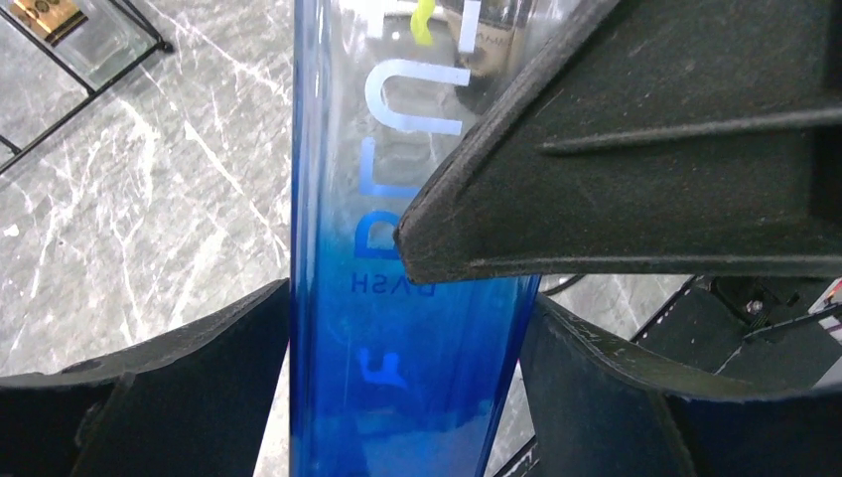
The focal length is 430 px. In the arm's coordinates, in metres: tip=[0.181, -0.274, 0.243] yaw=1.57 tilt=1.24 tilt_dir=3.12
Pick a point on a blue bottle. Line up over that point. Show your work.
Blue bottle: at (404, 348)
Going straight down, the gripper lands at: (402, 291)
Offset right in the picture: about 0.000 m
Offset up in the picture: about -0.023 m
Picture right, in the arm's axes = (cos(yaw), sin(yaw)) = (cos(1.57), sin(1.57)) = (0.001, 1.000)
Picture up, in the arm's axes = (-sin(yaw), cos(yaw)) = (-1.000, 0.001)
Move = offset right * picture right + offset up * picture up = 0.000 * (0.001, 1.000) + (-0.023) * (-1.000, 0.001) = (0.023, 0.000) m
Target = tip + move = (0.181, -0.274) + (0.023, 0.000) = (0.204, -0.274) m
Length of the move = sqrt(0.023^2 + 0.000^2) = 0.023 m
Lined up before the move (within 0.02 m)? 0.023 >= 0.02, so no
